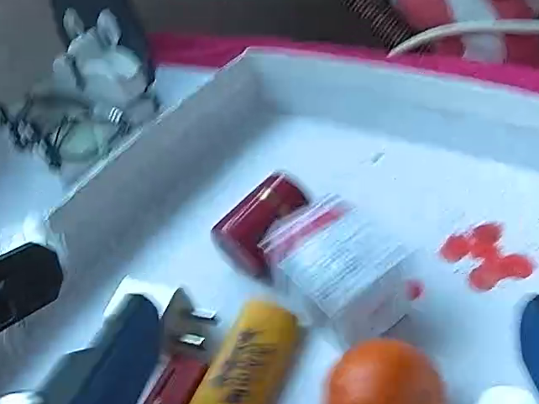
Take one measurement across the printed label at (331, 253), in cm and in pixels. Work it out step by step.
True size ~ 3.5 cm
Endpoints: (300, 288), (364, 218)
Size in pixels = sqrt((364 - 300)**2 + (288 - 218)**2) = 95 px
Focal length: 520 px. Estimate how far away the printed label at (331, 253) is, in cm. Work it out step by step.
Distance = focal length * true size / size in pixels = 520 * 3.5 / 95 = 19.2 cm
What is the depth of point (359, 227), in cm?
18.8
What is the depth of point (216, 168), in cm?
28.9
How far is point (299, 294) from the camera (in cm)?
18.2
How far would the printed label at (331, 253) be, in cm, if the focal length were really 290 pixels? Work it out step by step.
Distance = focal length * true size / size in pixels = 290 * 3.5 / 95 = 10.7 cm
